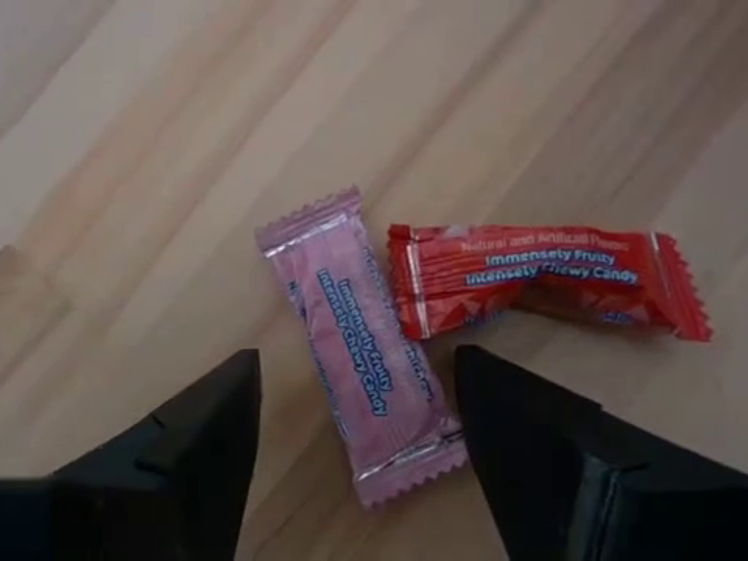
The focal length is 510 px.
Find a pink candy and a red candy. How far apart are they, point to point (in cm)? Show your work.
Pink candy: pixel (360, 346), depth ≈ 10.5 cm
Red candy: pixel (536, 281), depth ≈ 10.0 cm
Offset in the image plane ≈ 3.7 cm
Depth offset = 10.5 - 10.0 = 0.5 cm
Total distance = √(offset in the image plane² + depth offset²) = √(3.7² + 0.5²) = 3.7 cm
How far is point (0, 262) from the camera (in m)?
0.127
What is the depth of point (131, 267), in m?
0.121
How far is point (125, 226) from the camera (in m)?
0.123
